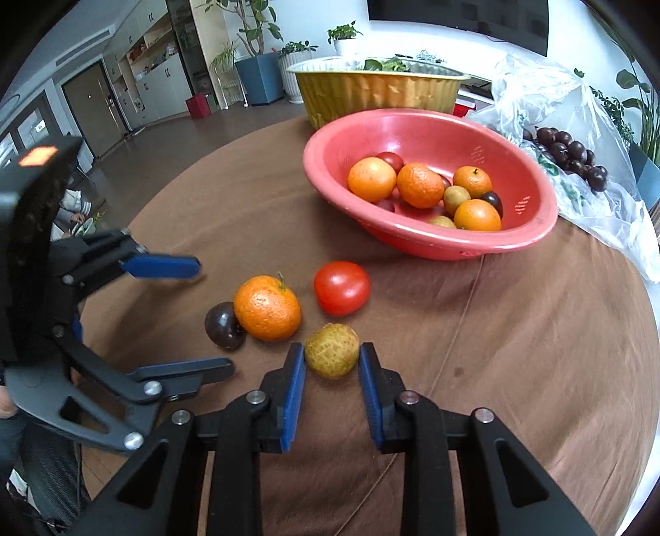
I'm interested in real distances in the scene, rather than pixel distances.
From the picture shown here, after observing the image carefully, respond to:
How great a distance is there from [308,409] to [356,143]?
0.215 meters

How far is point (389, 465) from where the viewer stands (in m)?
0.103

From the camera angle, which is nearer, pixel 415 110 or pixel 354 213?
pixel 354 213

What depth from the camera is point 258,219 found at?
0.211 m

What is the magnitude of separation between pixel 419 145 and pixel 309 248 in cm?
15.7

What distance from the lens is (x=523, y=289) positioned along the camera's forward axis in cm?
14.7

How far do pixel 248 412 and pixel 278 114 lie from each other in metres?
2.179

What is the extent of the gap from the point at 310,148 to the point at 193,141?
2.241 m

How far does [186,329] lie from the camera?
0.158 m

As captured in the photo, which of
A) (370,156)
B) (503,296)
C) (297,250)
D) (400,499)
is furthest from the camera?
(370,156)

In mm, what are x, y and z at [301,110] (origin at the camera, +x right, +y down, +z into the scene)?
(-239, -1402, 1651)

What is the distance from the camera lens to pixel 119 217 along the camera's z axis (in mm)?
1233

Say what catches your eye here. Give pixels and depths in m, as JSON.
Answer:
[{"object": "small yellow-green fruit", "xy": [331, 351], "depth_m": 0.110}]

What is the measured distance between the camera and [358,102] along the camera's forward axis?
21.3cm

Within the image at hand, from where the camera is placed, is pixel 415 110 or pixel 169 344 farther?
pixel 415 110

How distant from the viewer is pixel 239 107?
2.049 meters

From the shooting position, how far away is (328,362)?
109mm

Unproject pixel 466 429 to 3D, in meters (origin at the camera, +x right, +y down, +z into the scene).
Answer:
(0.045, 0.047, 0.065)
